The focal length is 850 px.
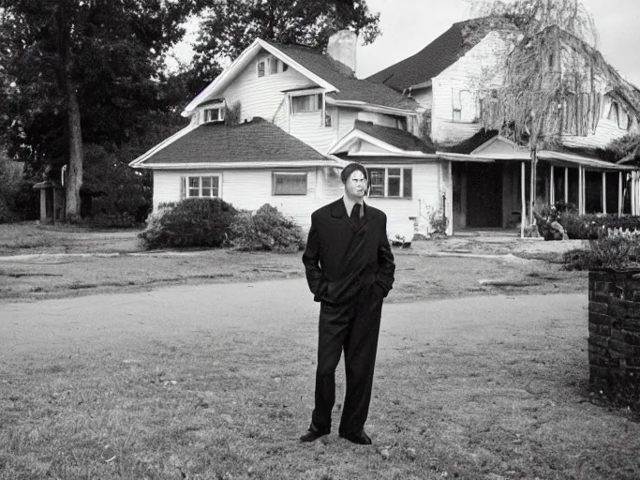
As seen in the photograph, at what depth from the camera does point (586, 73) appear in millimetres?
30535

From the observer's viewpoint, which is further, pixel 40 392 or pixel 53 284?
pixel 53 284

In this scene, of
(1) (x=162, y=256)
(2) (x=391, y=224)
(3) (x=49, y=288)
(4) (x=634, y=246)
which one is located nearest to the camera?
(3) (x=49, y=288)

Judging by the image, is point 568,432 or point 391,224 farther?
point 391,224

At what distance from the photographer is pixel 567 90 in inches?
1170

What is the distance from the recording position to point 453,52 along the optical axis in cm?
3592

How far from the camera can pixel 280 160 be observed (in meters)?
31.7

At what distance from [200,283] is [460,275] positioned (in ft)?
19.0

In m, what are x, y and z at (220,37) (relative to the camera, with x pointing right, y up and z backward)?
(-6.08, 12.41, -52.21)

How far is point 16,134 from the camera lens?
47.4 m

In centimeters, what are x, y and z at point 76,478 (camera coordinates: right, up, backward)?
(-146, -143, -511)

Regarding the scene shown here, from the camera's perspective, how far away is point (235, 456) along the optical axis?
5.69 metres

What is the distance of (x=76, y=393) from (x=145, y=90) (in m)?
38.9

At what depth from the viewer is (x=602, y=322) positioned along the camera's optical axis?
24.4 feet

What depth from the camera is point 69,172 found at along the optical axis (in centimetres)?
4455

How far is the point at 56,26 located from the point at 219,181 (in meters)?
14.9

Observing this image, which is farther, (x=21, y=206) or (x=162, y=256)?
(x=21, y=206)

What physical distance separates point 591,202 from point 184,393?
31239mm

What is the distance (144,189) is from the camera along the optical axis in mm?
41944

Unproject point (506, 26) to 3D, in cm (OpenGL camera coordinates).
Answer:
(722, 825, -3323)

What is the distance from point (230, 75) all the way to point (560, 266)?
19.7 m

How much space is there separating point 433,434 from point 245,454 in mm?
1487

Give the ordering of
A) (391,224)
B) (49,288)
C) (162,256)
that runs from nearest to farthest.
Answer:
(49,288), (162,256), (391,224)
